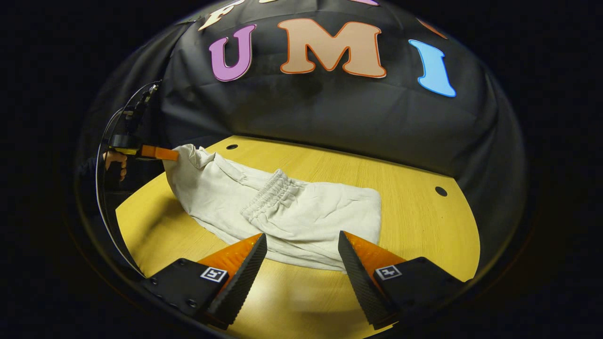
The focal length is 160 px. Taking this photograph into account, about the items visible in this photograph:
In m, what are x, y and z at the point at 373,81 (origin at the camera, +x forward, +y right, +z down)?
(0.354, 0.224, -0.328)

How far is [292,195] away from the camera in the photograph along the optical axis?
321 millimetres

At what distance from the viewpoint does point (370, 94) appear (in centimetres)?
38.4

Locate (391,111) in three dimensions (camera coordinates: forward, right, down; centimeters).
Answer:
(38.3, 28.5, -22.5)

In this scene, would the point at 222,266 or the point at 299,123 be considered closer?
the point at 222,266

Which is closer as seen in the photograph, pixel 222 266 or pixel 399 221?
pixel 222 266

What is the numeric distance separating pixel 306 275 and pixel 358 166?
1.351ft

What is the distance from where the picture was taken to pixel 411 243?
0.717ft

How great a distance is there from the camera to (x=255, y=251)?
10.6 centimetres

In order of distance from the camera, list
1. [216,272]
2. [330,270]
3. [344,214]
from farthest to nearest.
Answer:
[344,214]
[330,270]
[216,272]

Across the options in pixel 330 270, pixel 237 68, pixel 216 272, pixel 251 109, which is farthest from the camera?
pixel 251 109

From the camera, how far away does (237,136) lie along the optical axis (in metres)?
0.811

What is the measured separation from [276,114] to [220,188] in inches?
15.23

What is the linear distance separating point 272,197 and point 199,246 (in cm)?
20.6

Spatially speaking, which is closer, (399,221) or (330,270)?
(330,270)

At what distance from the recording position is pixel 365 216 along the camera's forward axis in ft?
0.863

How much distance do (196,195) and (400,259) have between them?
1.423 ft

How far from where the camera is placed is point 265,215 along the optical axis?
264 mm

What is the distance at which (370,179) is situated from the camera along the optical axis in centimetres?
42.8

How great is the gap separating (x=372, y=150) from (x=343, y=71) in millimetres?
335

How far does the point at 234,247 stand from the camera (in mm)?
107

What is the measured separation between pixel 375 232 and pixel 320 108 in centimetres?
45.6

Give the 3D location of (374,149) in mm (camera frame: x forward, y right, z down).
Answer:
(504, 266, -99)
